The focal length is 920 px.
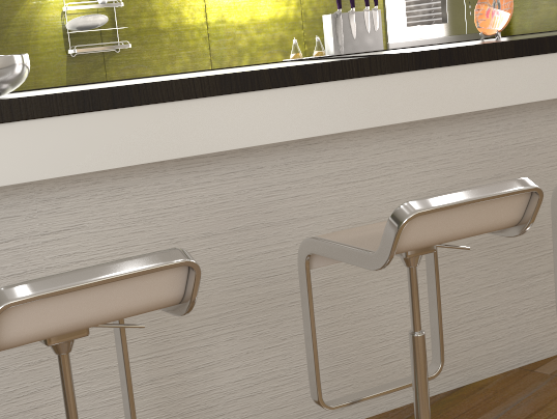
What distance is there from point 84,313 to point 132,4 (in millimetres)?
2727

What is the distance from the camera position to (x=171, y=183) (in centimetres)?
251

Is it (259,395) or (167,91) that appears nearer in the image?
(167,91)

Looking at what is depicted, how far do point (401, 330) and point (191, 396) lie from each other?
747mm

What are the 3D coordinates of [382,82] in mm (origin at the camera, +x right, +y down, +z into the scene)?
(291, -356, 2578)

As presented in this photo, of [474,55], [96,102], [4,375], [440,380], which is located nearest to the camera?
[96,102]

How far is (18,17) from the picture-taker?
3.83 meters

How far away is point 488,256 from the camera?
10.2 ft

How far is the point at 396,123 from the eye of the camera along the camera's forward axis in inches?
113

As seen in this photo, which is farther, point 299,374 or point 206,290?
point 299,374

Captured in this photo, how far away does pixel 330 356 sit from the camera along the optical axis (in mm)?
2843

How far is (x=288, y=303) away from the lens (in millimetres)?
2746

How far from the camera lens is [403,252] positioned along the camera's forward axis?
77.6 inches

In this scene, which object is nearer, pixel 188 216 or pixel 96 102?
pixel 96 102

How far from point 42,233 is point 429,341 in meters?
1.35

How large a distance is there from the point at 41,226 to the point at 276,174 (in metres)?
0.70

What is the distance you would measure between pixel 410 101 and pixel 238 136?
22.0 inches

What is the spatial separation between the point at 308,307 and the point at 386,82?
726 mm

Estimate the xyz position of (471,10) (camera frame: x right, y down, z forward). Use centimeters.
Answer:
(105, -108, 502)

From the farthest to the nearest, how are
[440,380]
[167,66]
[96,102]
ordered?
[167,66]
[440,380]
[96,102]

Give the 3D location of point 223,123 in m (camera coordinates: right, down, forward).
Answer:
(-0.14, -0.22, 2.35)

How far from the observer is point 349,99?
2.53 m

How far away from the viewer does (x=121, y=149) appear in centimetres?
222
